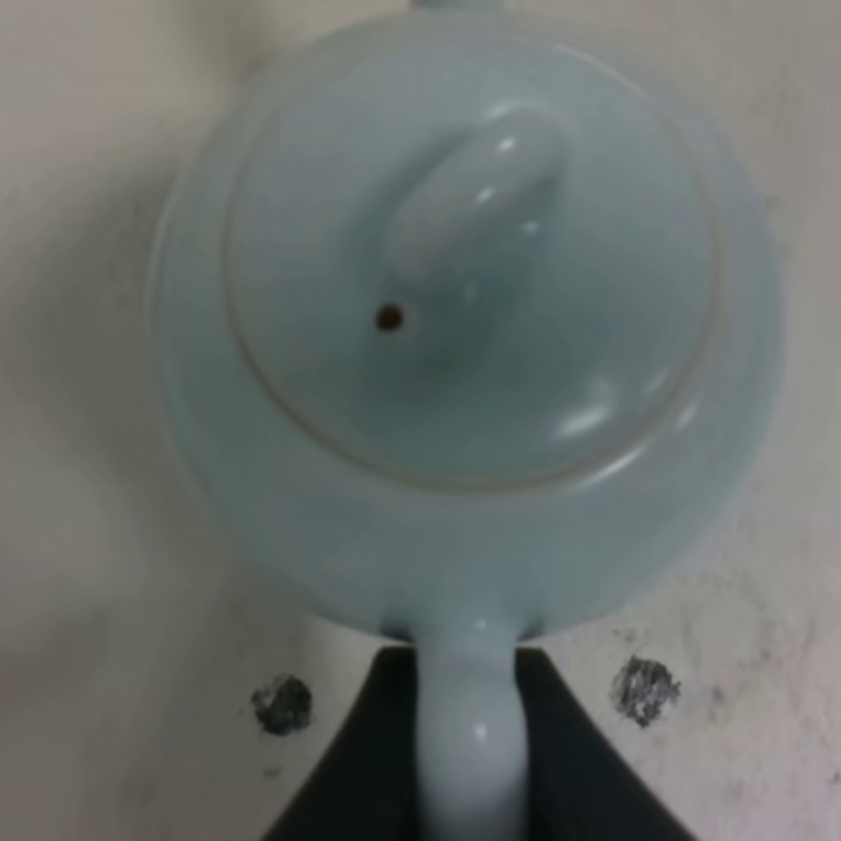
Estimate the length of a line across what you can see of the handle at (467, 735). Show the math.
True span ≈ 1.0 cm
Edge pixels: (416, 735), (526, 735)
Span in the image = 526 - 416 = 110 px
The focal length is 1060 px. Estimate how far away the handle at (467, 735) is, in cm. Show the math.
Depth = focal length × true span / span in the image = 1060 × 1.0 / 110 = 9.6 cm
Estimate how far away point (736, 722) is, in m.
0.18
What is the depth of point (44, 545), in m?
0.18
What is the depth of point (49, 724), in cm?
17.9
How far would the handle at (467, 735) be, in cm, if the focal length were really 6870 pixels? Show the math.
Depth = focal length × true span / span in the image = 6870 × 1.0 / 110 = 62.5 cm
